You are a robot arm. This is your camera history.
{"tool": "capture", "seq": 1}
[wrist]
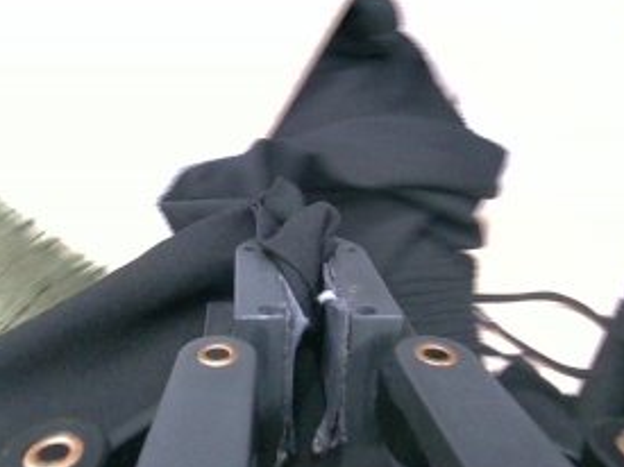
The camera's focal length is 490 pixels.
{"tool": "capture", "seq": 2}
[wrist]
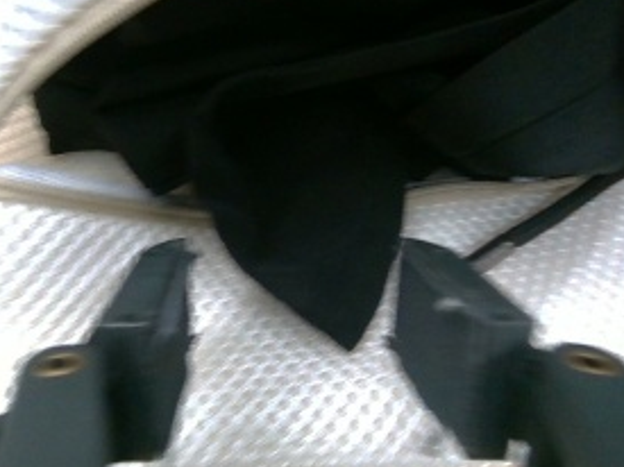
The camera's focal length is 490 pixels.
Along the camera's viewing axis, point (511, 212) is 13 centimetres out.
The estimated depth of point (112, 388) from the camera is 7 centimetres.
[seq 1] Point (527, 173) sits 34 centimetres from the camera.
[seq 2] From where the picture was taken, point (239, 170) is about 11 centimetres away.
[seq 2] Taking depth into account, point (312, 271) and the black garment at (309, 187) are 2 centimetres apart.
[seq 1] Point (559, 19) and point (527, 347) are 29 centimetres apart.
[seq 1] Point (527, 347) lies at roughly 28 centimetres from the camera.
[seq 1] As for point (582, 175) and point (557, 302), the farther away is point (582, 175).
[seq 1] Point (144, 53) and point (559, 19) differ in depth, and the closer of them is point (144, 53).
